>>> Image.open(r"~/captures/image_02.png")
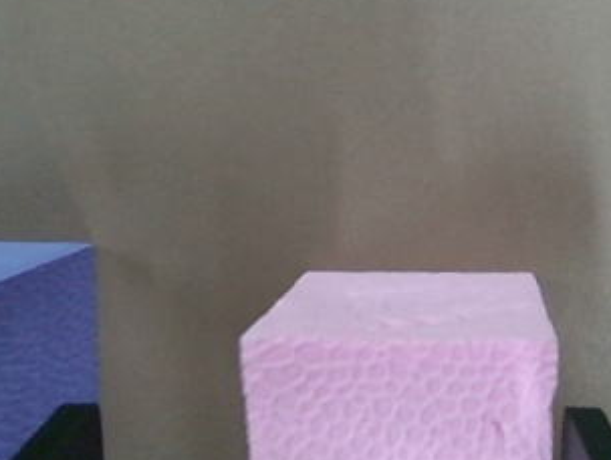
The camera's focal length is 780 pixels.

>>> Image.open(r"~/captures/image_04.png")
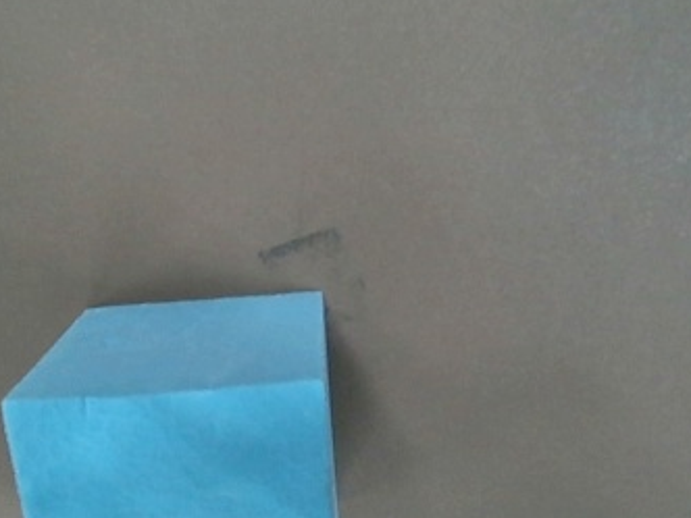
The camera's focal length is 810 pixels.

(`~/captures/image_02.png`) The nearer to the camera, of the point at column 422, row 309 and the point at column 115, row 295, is the point at column 422, row 309.
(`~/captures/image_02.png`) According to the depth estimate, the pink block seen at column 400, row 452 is 5.7 in from the camera.
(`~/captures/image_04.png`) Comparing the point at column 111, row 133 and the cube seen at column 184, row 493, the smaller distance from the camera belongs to the cube seen at column 184, row 493.
